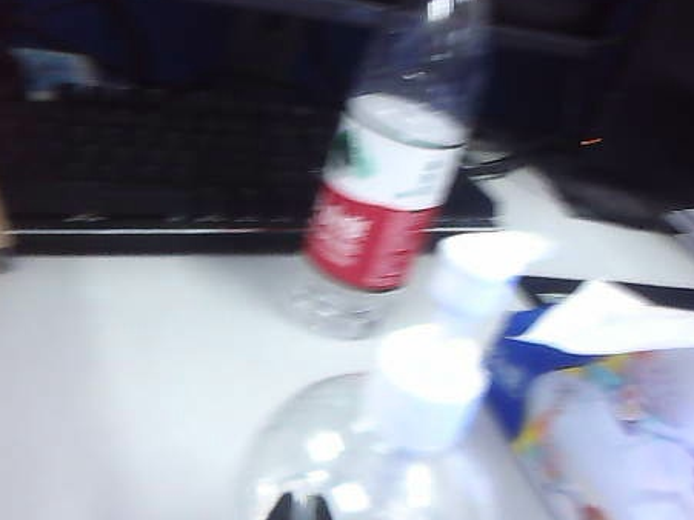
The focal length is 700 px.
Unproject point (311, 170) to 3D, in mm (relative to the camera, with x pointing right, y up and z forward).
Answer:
(-24, 61, 473)

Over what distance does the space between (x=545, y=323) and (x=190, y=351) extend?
174 millimetres

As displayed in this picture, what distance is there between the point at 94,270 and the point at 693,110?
578 mm

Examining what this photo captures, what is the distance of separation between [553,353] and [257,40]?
0.329m

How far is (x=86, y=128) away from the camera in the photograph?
16.79 inches

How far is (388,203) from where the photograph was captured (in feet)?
1.159

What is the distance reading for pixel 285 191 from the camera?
1.456 feet

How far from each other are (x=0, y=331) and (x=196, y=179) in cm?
14.2

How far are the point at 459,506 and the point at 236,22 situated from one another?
0.417 metres

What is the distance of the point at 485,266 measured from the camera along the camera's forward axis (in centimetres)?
17.1

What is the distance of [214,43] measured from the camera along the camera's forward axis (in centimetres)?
58.9

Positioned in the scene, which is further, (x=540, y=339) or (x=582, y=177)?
(x=582, y=177)

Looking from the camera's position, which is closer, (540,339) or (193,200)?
(540,339)

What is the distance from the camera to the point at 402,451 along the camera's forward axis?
19.7cm

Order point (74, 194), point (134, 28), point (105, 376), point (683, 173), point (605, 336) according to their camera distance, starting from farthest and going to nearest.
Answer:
point (683, 173) > point (134, 28) > point (74, 194) > point (105, 376) > point (605, 336)

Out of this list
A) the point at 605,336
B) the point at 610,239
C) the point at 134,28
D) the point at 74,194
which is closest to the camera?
the point at 605,336

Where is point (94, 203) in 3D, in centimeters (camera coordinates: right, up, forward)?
(-13.8, 3.1, 38.8)

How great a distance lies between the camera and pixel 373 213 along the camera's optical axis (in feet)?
1.170

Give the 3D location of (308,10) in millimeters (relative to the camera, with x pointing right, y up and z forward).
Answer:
(-25, 164, 452)

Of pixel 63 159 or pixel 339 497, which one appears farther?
pixel 63 159

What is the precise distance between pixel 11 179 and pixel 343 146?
174mm

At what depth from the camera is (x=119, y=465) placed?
290 millimetres

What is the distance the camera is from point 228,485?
0.297 meters
